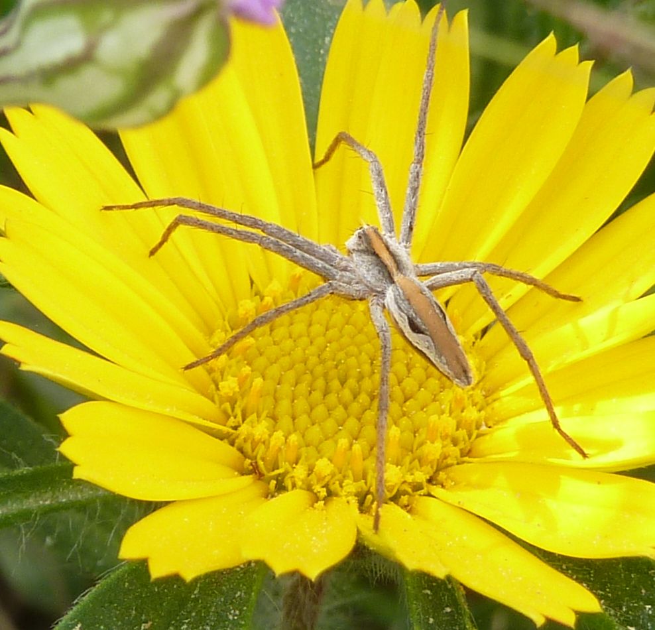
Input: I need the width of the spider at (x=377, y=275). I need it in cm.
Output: Around 3.5 centimeters, I'd say.
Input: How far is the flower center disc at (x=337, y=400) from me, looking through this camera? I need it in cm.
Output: About 9.5 centimeters from the camera.
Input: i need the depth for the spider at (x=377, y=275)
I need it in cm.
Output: Roughly 10.1 centimeters.
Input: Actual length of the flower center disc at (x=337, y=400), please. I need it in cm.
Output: around 1.8 centimeters
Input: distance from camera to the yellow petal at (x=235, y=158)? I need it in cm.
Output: That's 10.1 centimeters.
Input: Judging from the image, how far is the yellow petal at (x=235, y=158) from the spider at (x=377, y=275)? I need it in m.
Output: It comes to 0.013 meters.
